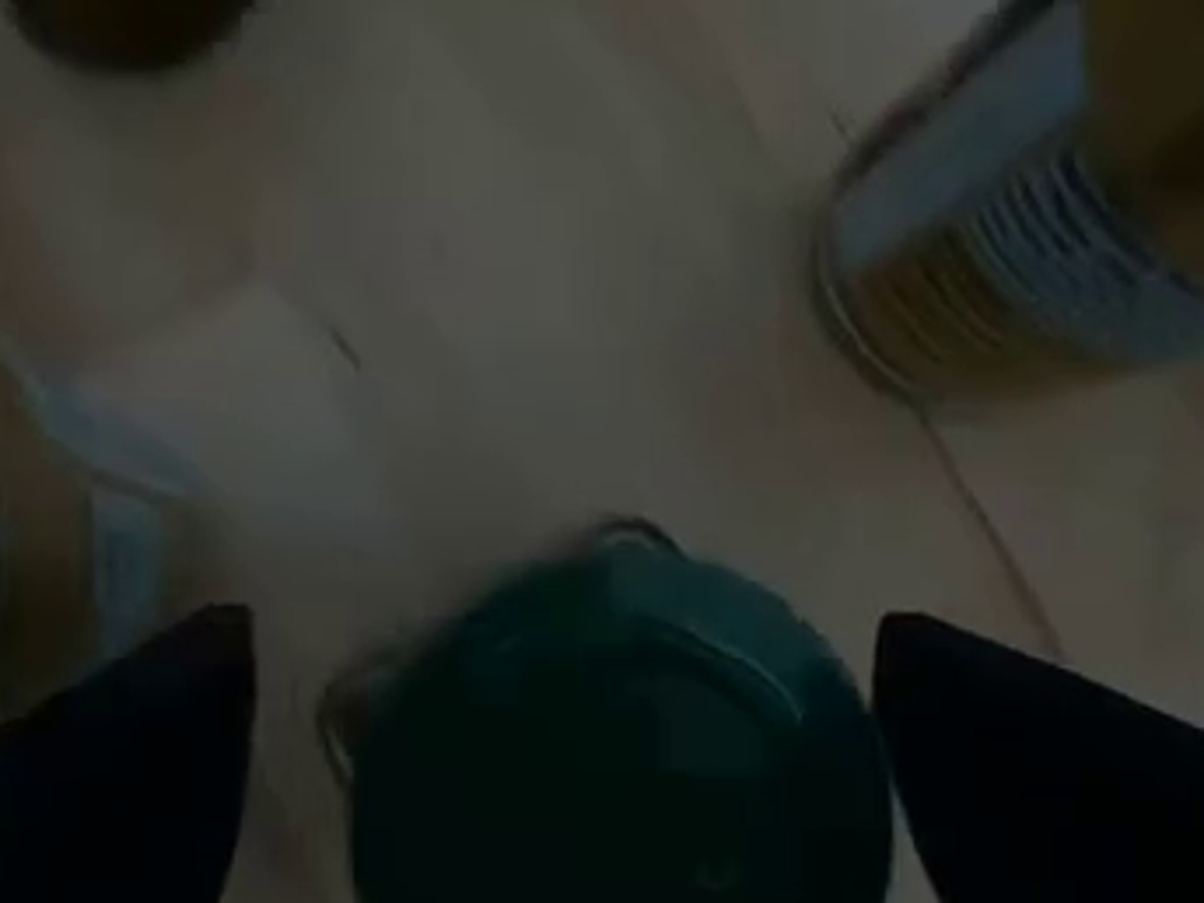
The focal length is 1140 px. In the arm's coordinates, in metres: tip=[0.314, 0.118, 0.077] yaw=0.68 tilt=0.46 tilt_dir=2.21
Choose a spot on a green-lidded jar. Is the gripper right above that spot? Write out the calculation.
Green-lidded jar: pixel (614, 806)
Going straight down, the gripper lands at: (584, 645)
Error right in the image ≈ 0.000 m
Error up in the image ≈ -0.011 m
Image right, in the arm's axes = (cos(yaw), sin(yaw)) = (cos(0.68), sin(0.68)) = (0.778, 0.629)
Image up, in the arm's axes = (-sin(yaw), cos(yaw)) = (-0.629, 0.778)
Move = error right × image right + error up × image up = 0.000 × (0.778, 0.629) + (-0.011) × (-0.629, 0.778) = (0.007, -0.009) m
Target = tip + move = (0.314, 0.118) + (0.007, -0.009) = (0.321, 0.109) m
Length of the move = √(0.007² + (-0.009)²) = 0.011 m
Lined up (within 0.02 m)? 0.011 < 0.02, so yes
